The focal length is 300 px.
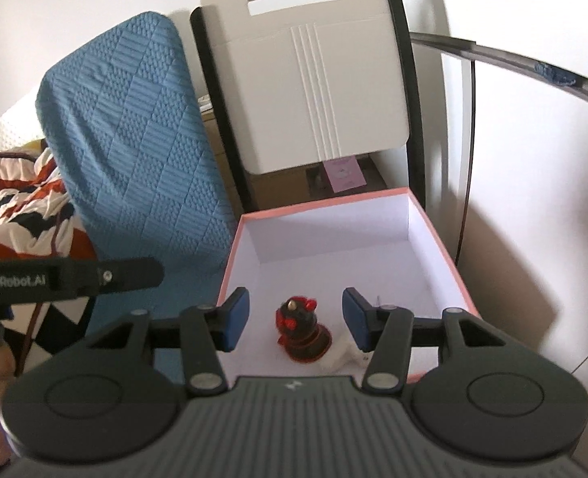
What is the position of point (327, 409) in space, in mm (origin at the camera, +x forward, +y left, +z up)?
(49, -6, -32)

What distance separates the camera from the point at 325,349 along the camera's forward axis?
41.5 centimetres

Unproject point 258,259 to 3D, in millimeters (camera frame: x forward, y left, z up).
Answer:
(592, 72, -41)

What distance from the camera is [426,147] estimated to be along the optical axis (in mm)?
583

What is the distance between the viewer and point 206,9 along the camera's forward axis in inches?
13.80

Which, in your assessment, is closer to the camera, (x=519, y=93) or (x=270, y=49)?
(x=519, y=93)

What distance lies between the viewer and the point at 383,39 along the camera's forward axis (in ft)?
1.26

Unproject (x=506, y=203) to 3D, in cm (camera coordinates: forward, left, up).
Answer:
(36.7, -32.5, 4.8)

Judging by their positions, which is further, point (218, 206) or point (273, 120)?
point (218, 206)

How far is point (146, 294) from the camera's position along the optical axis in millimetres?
600

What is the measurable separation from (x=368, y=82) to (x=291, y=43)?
14.1 cm

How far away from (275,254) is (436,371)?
1.749 feet

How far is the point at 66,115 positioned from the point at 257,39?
411 mm

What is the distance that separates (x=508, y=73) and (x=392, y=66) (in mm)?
198

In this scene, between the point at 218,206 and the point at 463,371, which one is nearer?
the point at 463,371

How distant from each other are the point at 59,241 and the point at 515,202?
2.874 feet

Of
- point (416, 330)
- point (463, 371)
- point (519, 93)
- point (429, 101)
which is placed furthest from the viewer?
point (429, 101)

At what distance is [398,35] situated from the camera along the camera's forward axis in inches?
14.77

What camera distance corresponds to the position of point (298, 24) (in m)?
0.37

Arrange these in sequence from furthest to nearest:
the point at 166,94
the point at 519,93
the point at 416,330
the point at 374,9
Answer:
the point at 166,94
the point at 374,9
the point at 519,93
the point at 416,330

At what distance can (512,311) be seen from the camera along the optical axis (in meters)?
0.39

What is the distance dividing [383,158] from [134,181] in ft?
3.39

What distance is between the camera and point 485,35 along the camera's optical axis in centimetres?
28.7
